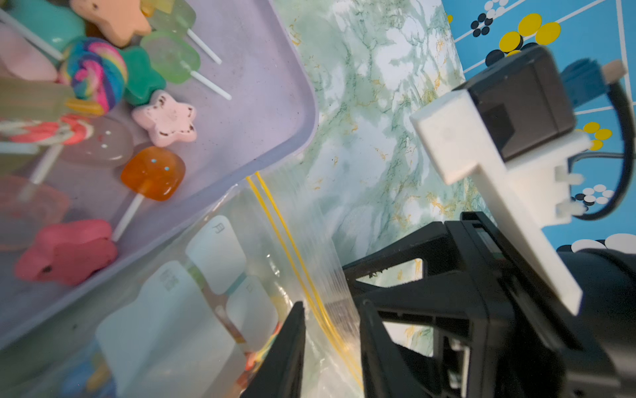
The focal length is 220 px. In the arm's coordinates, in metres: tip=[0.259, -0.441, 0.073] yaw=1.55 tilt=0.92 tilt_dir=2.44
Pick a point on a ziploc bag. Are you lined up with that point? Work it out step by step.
Ziploc bag: pixel (184, 342)
Going straight down, the gripper lands at: (271, 289)
Error right in the picture ≈ -0.050 m
Error up in the picture ≈ -0.003 m
Picture right, in the arm's axes = (cos(yaw), sin(yaw)) = (cos(1.55), sin(1.55)) = (0.021, 1.000)
Picture up, in the arm's axes = (-sin(yaw), cos(yaw)) = (-1.000, 0.021)
Move = error right · picture right + error up · picture up = -0.050 · (0.021, 1.000) + (-0.003) · (-1.000, 0.021) = (0.002, -0.050) m
Target = tip + move = (0.259, -0.441) + (0.002, -0.050) = (0.261, -0.491) m
Distance to move = √(0.002² + (-0.050)²) = 0.050 m
Lined up (within 0.02 m)? 0.050 ≥ 0.02, so no
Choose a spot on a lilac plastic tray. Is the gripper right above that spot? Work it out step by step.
Lilac plastic tray: pixel (252, 129)
Going straight down, the gripper lands at: (271, 289)
Error right in the picture ≈ -0.020 m
Error up in the picture ≈ 0.091 m
Picture right, in the arm's axes = (cos(yaw), sin(yaw)) = (cos(1.55), sin(1.55)) = (0.021, 1.000)
Picture up, in the arm's axes = (-sin(yaw), cos(yaw)) = (-1.000, 0.021)
Move = error right · picture right + error up · picture up = -0.020 · (0.021, 1.000) + 0.091 · (-1.000, 0.021) = (-0.091, -0.018) m
Target = tip + move = (0.259, -0.441) + (-0.091, -0.018) = (0.168, -0.459) m
Distance to move = √((-0.091)² + (-0.018)²) = 0.093 m
Lined up (within 0.02 m)? 0.093 ≥ 0.02, so no
